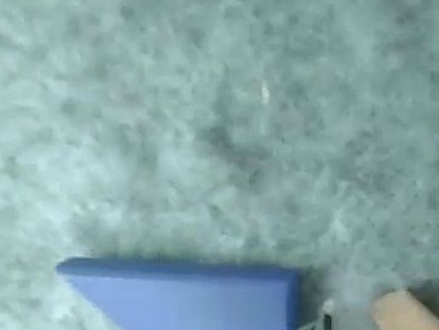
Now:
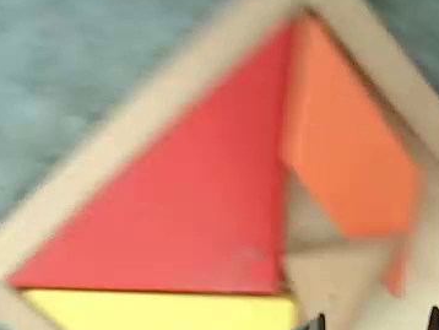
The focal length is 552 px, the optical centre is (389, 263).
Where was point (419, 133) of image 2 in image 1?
out of view
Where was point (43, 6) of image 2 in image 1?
out of view
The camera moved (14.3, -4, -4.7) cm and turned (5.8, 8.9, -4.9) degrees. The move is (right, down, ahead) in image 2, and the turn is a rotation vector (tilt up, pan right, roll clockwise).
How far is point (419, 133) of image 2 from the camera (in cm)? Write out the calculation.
Match in image 1: out of view, so can't triangulate
Estimated depth ≈ 13.8 cm
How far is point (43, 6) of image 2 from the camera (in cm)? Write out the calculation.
Match in image 1: out of view, so can't triangulate
Estimated depth ≈ 13.7 cm
